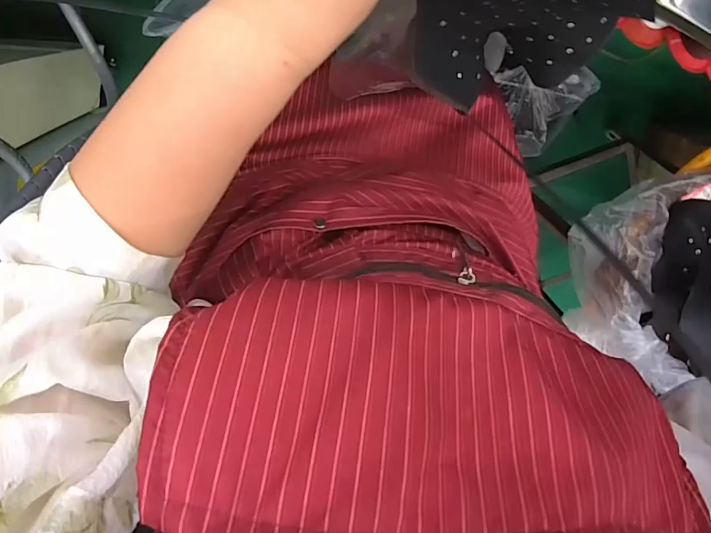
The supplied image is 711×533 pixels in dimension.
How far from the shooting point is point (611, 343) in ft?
1.643

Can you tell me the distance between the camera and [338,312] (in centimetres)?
19.9

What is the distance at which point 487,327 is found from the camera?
22.0 centimetres

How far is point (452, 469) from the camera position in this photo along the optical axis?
165 millimetres

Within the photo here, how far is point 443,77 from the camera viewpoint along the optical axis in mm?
413

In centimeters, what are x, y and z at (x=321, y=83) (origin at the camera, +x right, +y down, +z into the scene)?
(-3.6, -19.4, 49.5)

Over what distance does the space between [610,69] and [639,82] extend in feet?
0.258

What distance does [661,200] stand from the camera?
1.580ft

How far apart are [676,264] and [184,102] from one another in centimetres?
56.8

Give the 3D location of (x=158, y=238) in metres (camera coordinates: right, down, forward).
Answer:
(-0.096, -0.012, 0.223)

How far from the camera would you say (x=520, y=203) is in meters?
0.504

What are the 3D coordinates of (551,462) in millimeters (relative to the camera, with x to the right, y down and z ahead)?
(76, 79, 171)

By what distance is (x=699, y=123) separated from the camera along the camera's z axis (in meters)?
0.893

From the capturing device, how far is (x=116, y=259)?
0.212m
